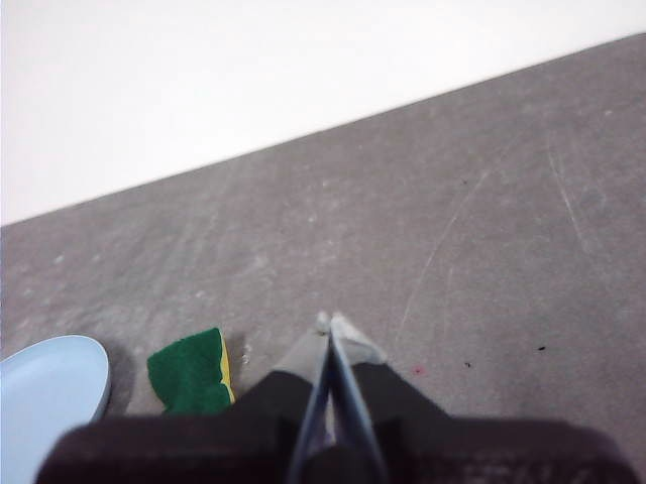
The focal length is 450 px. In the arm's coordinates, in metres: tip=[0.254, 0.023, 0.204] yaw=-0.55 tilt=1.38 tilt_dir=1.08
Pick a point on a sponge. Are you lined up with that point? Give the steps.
Sponge: at (193, 372)
Where the gripper would land if lowered straight down: below the image
Error right in the image ≈ -0.161 m
Error up in the image ≈ 0.157 m
Image right, in the arm's axes = (cos(yaw), sin(yaw)) = (cos(-0.55), sin(-0.55)) = (0.853, -0.523)
Image up, in the arm's axes = (-sin(yaw), cos(yaw)) = (0.523, 0.853)
Move = error right · image right + error up · image up = -0.161 · (0.853, -0.523) + 0.157 · (0.523, 0.853) = (-0.055, 0.218) m
Target = tip + move = (0.254, 0.023) + (-0.055, 0.218) = (0.199, 0.241) m
Distance to move = √((-0.055)² + 0.218²) = 0.225 m
Lined up (within 0.02 m)? 0.225 ≥ 0.02, so no
